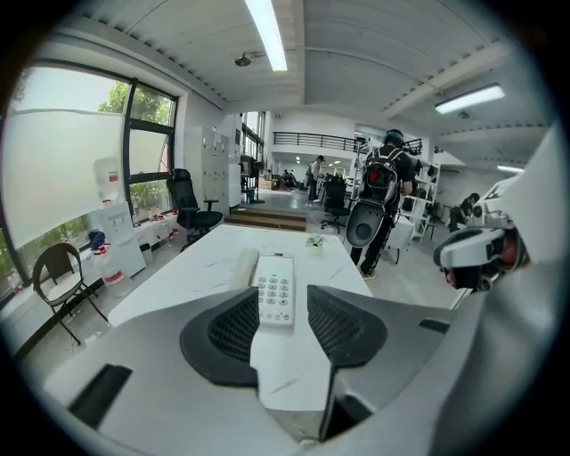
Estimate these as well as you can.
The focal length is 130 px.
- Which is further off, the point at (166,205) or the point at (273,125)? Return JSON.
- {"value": "point at (273,125)"}
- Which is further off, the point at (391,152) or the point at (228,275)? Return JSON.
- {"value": "point at (391,152)"}
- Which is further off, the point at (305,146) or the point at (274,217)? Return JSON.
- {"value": "point at (305,146)"}
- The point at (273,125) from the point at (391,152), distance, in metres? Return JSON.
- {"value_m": 4.76}
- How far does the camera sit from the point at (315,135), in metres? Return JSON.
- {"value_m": 4.25}
